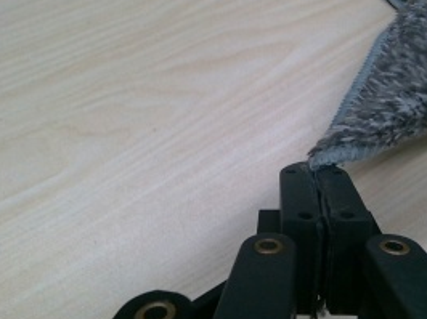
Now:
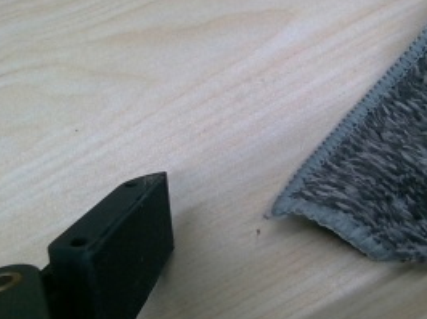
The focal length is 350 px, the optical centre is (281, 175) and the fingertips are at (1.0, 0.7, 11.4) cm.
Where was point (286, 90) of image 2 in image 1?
[297, 92]
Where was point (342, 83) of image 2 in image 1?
[335, 84]
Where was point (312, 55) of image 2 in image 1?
[311, 68]
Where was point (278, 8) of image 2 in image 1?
[284, 41]
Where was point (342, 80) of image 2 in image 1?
[335, 82]
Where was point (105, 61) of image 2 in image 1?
[168, 84]
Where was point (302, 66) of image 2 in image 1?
[306, 76]
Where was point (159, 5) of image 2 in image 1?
[201, 46]
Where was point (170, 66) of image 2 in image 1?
[215, 83]
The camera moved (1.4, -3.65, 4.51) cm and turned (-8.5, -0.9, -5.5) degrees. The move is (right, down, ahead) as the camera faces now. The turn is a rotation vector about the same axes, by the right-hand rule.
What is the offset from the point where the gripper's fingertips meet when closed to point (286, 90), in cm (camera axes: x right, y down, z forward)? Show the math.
Match in image 1: (297, 92)
Lens distortion: small
With the camera's turn undone = (297, 92) rotated by (8.5, 0.9, 5.5) degrees = (314, 37)
Shift in y = 37 - 90 = -53 px
Pixels from centre = 37 - 175 = -138 px
Depth = (focal length × move down - pixels from centre × move ahead) / shift = (350 × (-3.65) - (-138) × 4.51) / (-53) = (-1277.5 - (-622.38)) / (-53) = -655.12 / (-53) = 12.4 cm
Right of the camera = (x - centre x) × depth / focal length = (286 - 281) × 12.4 / 350 = 0.2 cm
Down from the camera = (y - centre y) × depth / focal length = (90 - 175) × 12.4 / 350 = -3.0 cm
From the fingertips = (right, down, depth) - fingertips = (0.2, -3.0, 12.4) - (1.0, 0.7, 11.4) = (-0.8, -3.7, 1.0) cm
Would the fingertips close on that exact spot? no
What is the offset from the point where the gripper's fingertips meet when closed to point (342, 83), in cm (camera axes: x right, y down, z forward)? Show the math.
Match in image 1: (335, 84)
Lens distortion: small
With the camera's turn undone = (335, 84) rotated by (8.5, 0.9, 5.5) degrees = (355, 32)
Shift in y = 32 - 83 = -51 px
Pixels from centre = 32 - 175 = -143 px
Depth = (focal length × move down - pixels from centre × move ahead) / shift = (350 × (-3.65) - (-143) × 4.51) / (-51) = (-1277.5 - (-644.93)) / (-51) = -632.57 / (-51) = 12.4 cm
Right of the camera = (x - centre x) × depth / focal length = (342 - 281) × 12.4 / 350 = 2.2 cm
Down from the camera = (y - centre y) × depth / focal length = (83 - 175) × 12.4 / 350 = -3.3 cm
From the fingertips = (right, down, depth) - fingertips = (2.2, -3.3, 12.4) - (1.0, 0.7, 11.4) = (1.2, -4.0, 1.0) cm
Would the fingertips close on that exact spot? no
